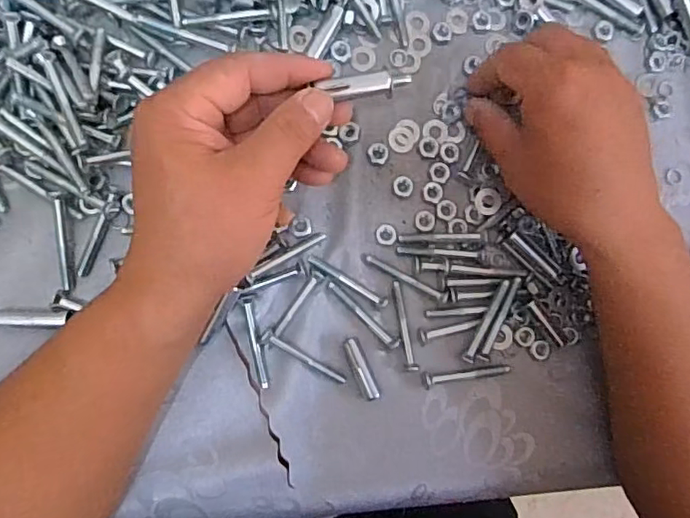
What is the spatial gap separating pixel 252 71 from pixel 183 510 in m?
0.244

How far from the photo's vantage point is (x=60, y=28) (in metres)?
0.349

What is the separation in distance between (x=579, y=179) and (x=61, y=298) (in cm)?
29.1

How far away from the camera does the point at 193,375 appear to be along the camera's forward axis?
0.343 meters

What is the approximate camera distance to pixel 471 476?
346mm

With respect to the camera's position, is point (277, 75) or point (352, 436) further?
point (352, 436)

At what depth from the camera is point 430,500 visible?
0.343 m

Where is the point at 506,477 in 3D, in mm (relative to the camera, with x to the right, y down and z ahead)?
(103, 139, 347)

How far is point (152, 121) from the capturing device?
0.258 metres

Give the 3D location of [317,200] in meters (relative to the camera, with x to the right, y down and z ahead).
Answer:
(-0.016, -0.036, 0.359)

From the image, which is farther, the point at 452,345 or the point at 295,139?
the point at 452,345

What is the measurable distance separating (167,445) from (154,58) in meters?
0.229

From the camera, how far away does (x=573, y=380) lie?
35.8 centimetres

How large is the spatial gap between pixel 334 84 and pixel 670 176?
0.800ft

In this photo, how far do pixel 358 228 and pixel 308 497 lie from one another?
0.165 metres

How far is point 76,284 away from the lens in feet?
1.129

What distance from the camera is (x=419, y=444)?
346 millimetres

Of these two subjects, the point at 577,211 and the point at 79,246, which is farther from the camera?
the point at 79,246

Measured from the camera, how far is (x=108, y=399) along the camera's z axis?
0.873 ft

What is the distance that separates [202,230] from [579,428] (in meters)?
0.267

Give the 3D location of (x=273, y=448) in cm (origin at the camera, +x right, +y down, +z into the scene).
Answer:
(-4.1, 11.2, 33.5)
